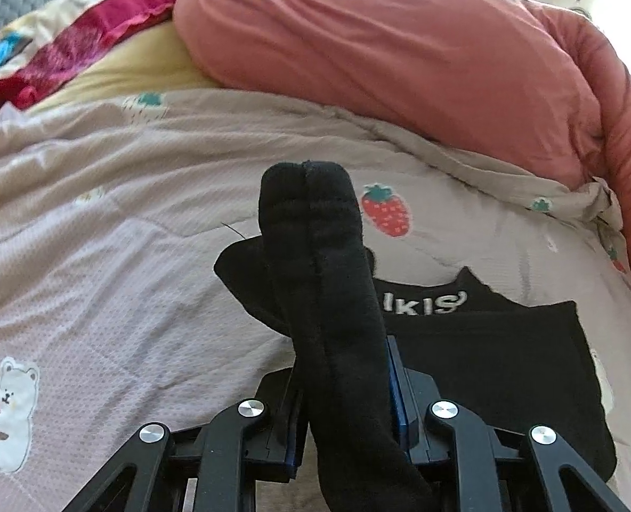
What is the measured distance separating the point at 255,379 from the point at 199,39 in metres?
0.46

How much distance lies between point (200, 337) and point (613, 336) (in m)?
0.51

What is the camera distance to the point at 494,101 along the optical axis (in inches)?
13.83

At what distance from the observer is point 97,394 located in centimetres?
16.9

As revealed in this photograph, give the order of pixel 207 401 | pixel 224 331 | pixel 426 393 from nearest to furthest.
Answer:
pixel 426 393, pixel 207 401, pixel 224 331

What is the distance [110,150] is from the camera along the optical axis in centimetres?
27.3

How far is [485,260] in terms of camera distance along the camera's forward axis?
33.8 cm

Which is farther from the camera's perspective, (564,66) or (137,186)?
(564,66)

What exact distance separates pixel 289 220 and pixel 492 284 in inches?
12.09

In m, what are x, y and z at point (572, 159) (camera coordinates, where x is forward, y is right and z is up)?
(0.420, 0.435, 0.174)

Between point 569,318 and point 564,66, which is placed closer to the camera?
point 569,318

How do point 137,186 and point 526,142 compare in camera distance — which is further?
point 526,142

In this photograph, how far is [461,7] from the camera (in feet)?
0.97

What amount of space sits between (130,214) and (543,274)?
18.74 inches

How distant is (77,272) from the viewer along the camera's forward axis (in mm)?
218

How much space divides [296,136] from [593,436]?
460 millimetres

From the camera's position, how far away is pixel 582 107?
355 millimetres

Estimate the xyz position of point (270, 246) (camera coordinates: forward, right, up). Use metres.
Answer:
(0.090, -0.012, 0.003)

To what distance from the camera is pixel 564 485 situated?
0.04 meters

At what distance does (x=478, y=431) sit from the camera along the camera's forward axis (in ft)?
0.21

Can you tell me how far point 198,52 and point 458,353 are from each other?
511mm

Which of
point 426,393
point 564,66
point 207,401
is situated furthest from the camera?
point 564,66

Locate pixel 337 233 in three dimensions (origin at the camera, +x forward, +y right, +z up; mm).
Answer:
(89, 6, 6)
